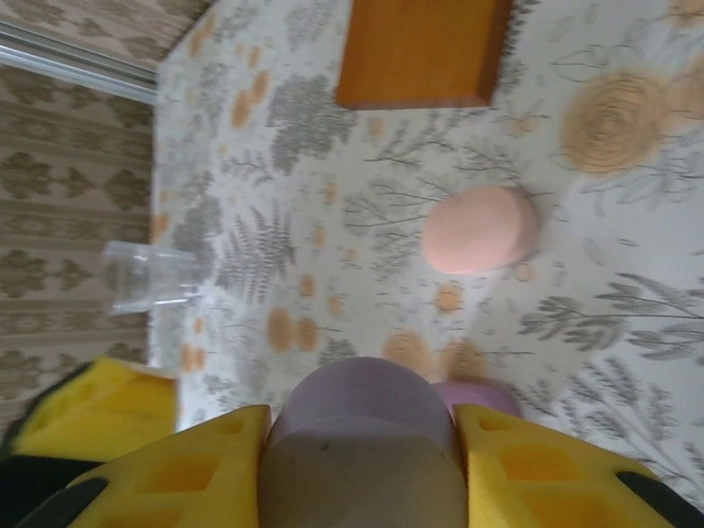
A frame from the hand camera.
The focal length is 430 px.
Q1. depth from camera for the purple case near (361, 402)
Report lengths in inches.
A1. 3.0

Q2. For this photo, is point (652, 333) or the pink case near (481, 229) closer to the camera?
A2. point (652, 333)

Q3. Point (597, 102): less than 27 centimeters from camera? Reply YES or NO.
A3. YES

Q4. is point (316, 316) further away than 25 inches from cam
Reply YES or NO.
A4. NO

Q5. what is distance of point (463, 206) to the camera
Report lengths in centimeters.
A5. 21.7

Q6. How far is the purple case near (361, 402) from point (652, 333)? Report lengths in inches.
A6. 6.3

